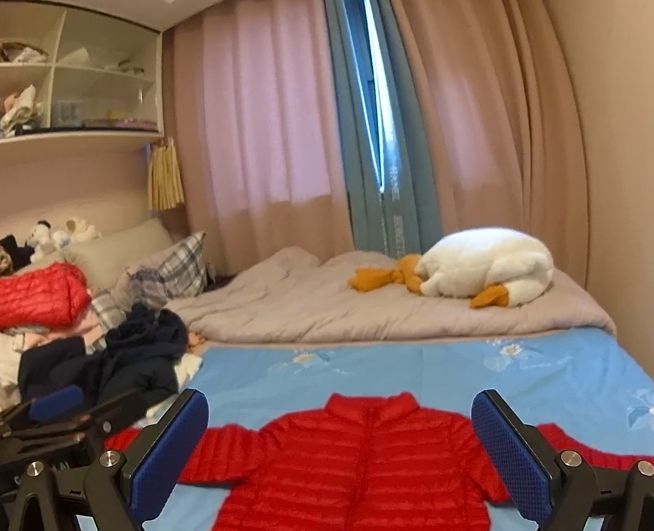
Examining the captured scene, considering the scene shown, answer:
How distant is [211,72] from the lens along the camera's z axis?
155.8 centimetres

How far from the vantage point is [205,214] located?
1.78 meters

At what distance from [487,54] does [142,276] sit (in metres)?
1.88

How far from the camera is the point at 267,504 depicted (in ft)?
1.17

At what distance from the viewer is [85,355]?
0.67 metres

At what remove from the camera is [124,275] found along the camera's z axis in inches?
39.24

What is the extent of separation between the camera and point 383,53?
4.262ft

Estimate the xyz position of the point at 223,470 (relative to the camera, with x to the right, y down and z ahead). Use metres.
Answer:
(-0.177, 0.329, 0.415)

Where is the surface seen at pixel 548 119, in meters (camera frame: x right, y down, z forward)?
(1.117, -0.799, 1.200)

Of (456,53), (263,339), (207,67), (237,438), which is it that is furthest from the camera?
(207,67)

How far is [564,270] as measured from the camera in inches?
53.09

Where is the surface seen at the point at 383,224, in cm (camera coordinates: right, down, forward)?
(28.8, -21.2, 158.8)

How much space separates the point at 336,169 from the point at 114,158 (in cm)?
133.1

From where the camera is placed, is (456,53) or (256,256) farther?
(256,256)

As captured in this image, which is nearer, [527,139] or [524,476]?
[524,476]

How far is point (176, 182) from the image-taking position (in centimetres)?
156.2

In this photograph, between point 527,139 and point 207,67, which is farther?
point 207,67

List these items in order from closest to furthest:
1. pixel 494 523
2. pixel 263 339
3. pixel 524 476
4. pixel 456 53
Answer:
1. pixel 524 476
2. pixel 494 523
3. pixel 263 339
4. pixel 456 53

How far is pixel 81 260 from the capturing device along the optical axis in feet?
3.51

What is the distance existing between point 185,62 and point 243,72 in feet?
1.56

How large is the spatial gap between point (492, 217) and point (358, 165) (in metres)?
0.72

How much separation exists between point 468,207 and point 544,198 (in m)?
0.43

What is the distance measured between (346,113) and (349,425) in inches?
55.52
